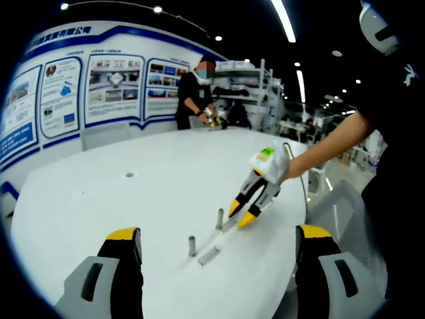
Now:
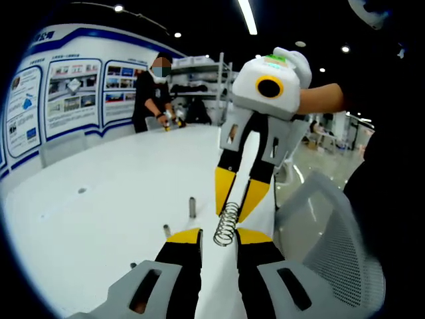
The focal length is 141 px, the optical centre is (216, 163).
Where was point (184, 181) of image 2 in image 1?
[230, 177]
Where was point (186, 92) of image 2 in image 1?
[227, 95]
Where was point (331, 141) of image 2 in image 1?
[364, 156]
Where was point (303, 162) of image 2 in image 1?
[335, 176]
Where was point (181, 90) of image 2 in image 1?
[223, 92]
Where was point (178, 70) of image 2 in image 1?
[220, 72]
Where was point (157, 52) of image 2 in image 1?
[199, 55]
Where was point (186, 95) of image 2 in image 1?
[227, 98]
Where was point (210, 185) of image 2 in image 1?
hidden
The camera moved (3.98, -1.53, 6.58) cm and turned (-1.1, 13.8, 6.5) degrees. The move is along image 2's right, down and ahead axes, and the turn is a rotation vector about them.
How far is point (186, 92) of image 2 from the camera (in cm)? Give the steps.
Same point in image 1: (227, 95)
Lens distortion: too large to triangulate
Depth by eye: about 225.3 cm
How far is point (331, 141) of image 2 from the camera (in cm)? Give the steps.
Same point in image 1: (364, 156)
Lens distortion: too large to triangulate
Depth by eye: about 380.3 cm
